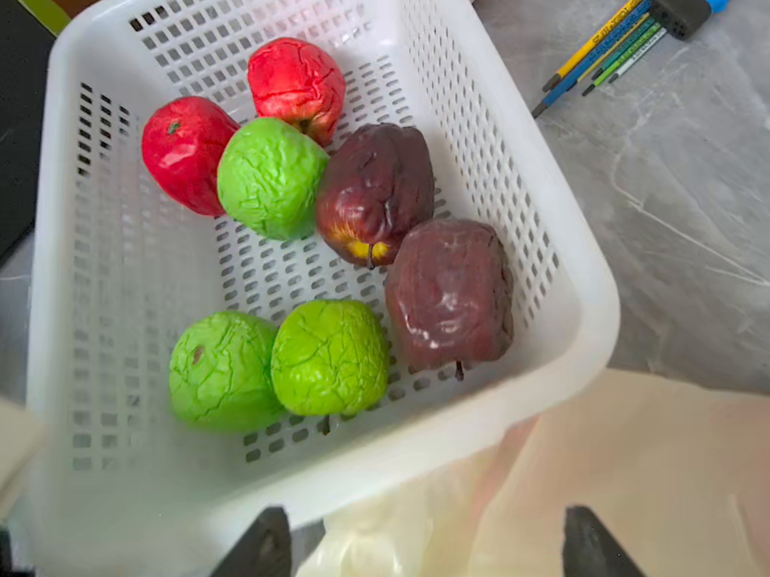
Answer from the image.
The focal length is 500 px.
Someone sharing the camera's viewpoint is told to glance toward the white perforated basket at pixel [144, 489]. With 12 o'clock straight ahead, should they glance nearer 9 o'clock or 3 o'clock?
9 o'clock

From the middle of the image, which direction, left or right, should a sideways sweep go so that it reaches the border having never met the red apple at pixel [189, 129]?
right

